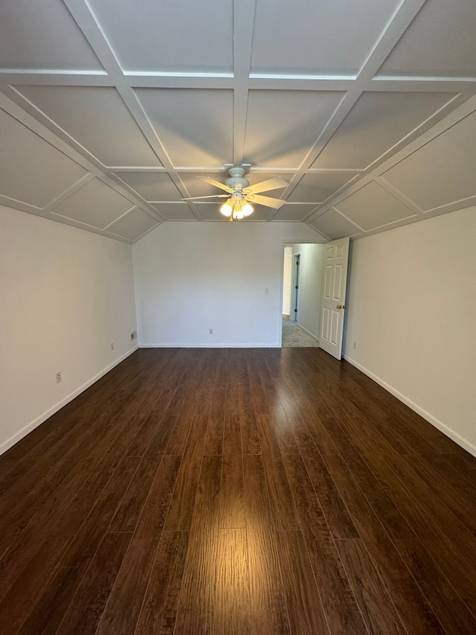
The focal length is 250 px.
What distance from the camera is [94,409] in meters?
2.81

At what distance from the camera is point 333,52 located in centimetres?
119

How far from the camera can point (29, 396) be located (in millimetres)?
2404

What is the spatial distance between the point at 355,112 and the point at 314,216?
2.65 metres

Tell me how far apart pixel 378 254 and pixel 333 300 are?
1285mm

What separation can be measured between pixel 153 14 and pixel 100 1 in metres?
0.20

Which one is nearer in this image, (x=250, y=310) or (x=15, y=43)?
(x=15, y=43)

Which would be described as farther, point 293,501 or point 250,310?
point 250,310

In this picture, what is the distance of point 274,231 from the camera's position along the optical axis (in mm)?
4715

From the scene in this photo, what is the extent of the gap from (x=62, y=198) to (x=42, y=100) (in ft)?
3.73

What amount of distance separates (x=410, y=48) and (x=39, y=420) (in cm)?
382

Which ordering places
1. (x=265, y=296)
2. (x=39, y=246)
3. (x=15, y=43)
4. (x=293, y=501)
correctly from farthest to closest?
(x=265, y=296) → (x=39, y=246) → (x=293, y=501) → (x=15, y=43)

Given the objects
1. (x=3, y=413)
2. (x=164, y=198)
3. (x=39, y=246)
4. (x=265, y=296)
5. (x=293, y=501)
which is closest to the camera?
(x=293, y=501)

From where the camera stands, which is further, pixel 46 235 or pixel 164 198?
pixel 164 198

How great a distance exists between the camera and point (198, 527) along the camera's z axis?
4.96 feet

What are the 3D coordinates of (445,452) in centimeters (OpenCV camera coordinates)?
(176, 115, 214)

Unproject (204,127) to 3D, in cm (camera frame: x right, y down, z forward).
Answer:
(-23, -130, 172)

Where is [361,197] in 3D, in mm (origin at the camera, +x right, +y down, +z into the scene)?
(1403, -1357, 2855)

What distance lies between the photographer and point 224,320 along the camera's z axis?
4.98 meters

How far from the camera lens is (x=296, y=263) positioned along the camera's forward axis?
26.3 ft

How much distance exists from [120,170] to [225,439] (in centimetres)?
270

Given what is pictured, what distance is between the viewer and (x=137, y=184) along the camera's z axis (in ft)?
9.11

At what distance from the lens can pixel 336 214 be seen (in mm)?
3594
